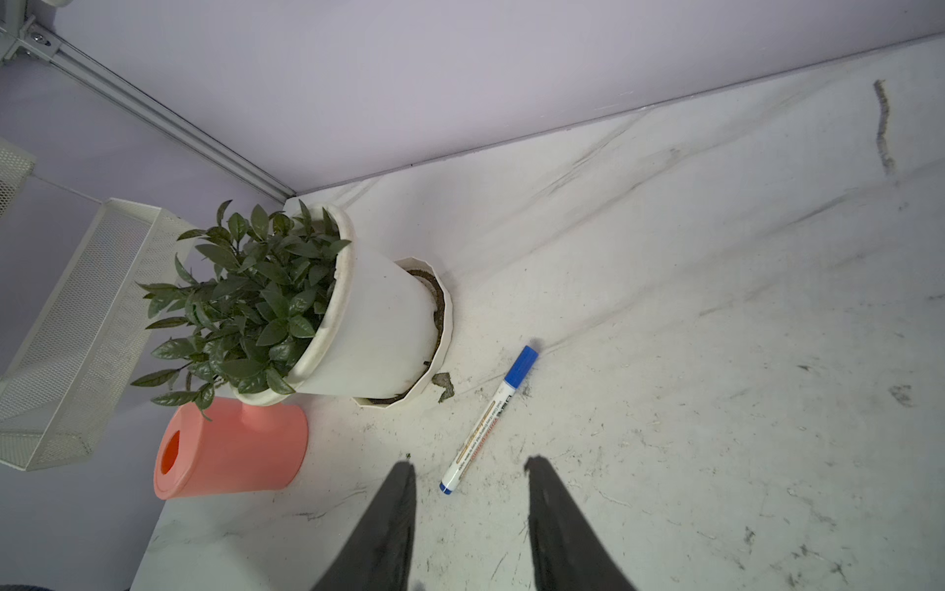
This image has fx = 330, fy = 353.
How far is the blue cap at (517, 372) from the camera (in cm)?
26.9
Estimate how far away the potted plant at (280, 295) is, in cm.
24.3
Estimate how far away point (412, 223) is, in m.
0.448
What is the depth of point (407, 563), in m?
0.087
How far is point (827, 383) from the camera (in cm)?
19.1
